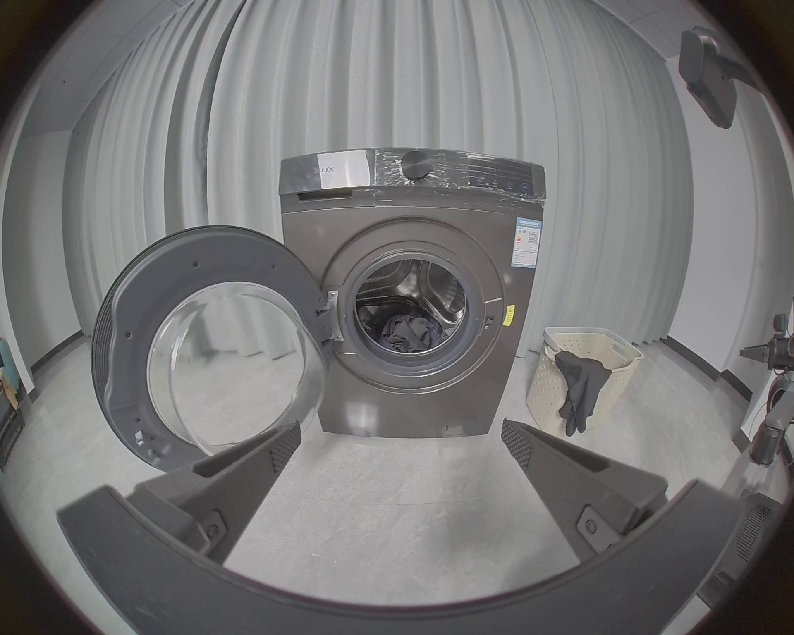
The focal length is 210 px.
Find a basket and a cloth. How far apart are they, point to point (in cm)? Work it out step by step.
Basket: pixel (547, 400), depth ≈ 65.5 cm
Cloth: pixel (406, 334), depth ≈ 63.9 cm
Offset in the image plane ≈ 58.1 cm
Depth offset = 65.5 - 63.9 = 1.6 cm
Straight-line distance = √(offset in the image plane² + depth offset²) = √(58.1² + 1.6²) = 58.1 cm
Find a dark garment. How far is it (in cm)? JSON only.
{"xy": [585, 375], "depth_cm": 48.7}
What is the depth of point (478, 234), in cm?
42.1
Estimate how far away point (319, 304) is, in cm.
43.9
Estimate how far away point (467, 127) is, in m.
0.683
